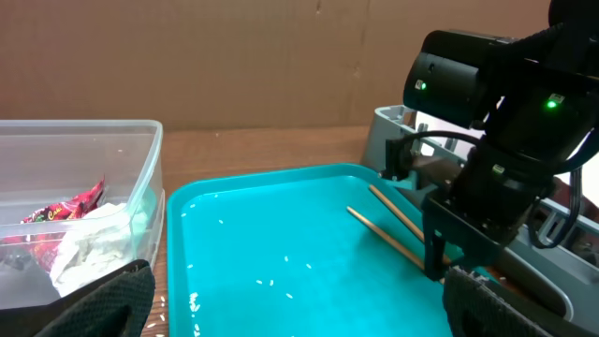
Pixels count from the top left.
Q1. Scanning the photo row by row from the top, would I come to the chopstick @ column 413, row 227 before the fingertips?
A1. yes

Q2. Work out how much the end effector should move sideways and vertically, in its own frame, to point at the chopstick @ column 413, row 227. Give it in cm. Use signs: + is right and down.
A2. 14.1, 16.1

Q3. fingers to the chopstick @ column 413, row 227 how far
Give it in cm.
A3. 32.1

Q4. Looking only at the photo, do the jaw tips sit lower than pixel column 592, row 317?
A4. no

